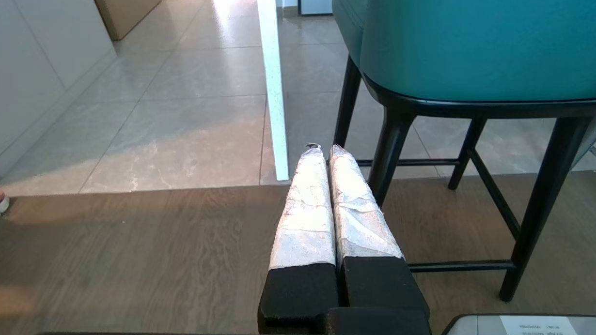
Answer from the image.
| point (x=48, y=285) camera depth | 837 mm |
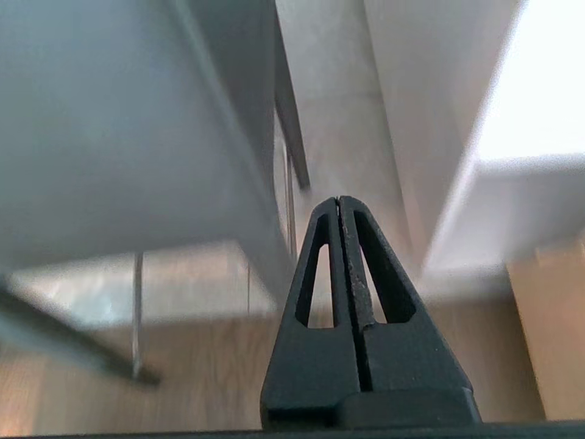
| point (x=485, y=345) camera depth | 749 mm |
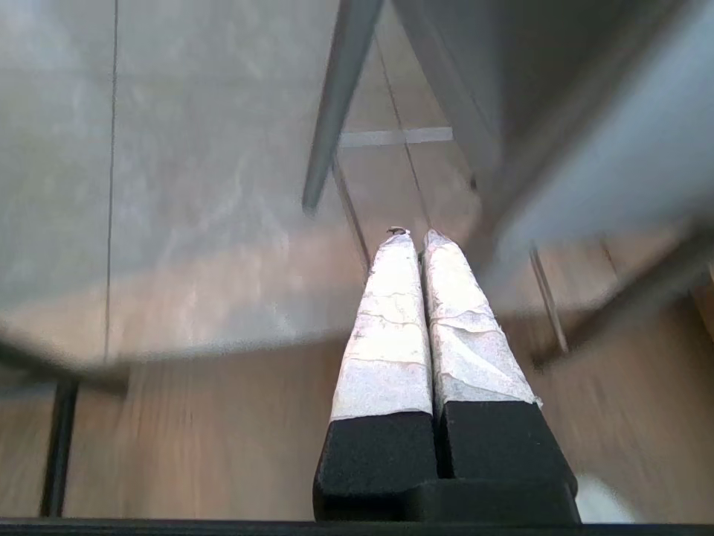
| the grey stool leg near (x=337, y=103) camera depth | 707 mm |
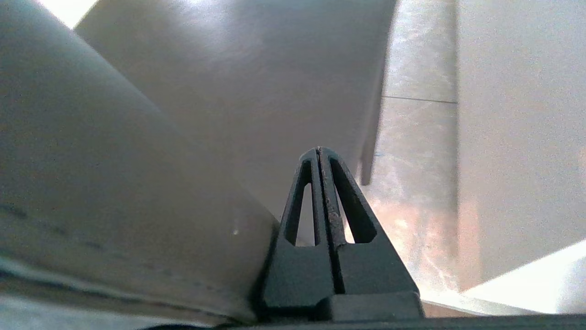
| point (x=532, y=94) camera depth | 410 mm |
